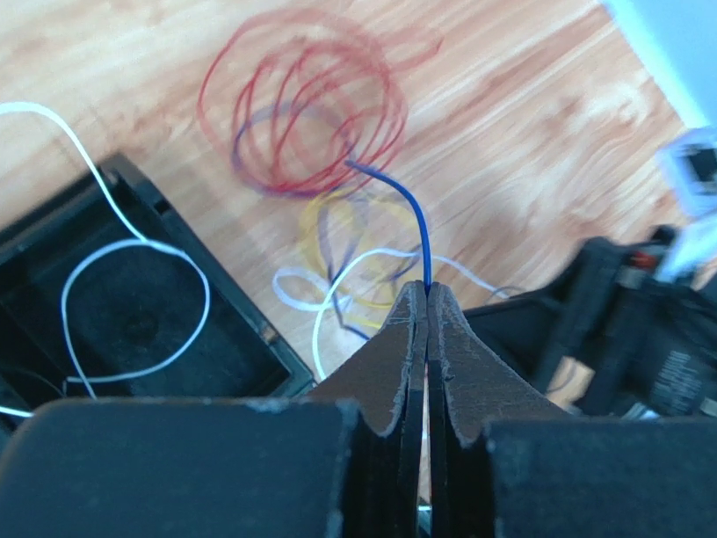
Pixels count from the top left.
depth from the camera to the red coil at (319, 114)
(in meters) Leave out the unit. 0.422
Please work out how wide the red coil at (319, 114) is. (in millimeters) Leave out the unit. 149
